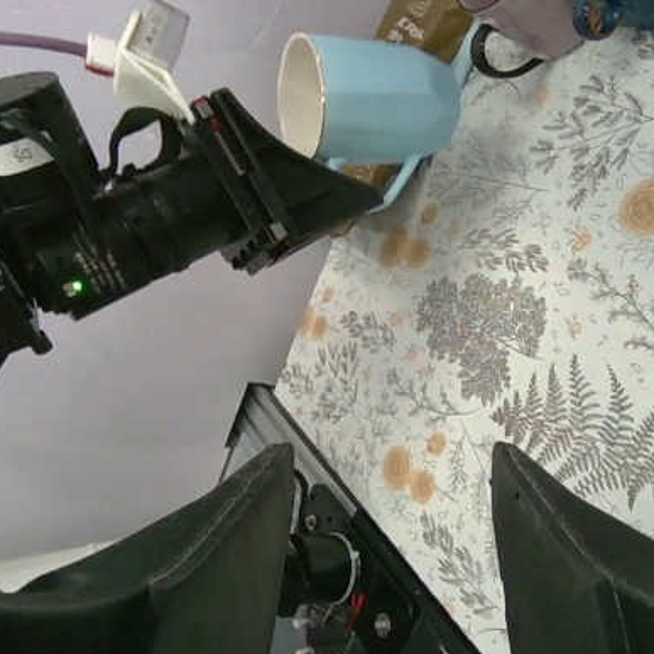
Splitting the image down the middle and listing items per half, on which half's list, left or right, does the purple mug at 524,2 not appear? Left.
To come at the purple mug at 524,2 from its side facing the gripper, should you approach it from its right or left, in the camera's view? Left.
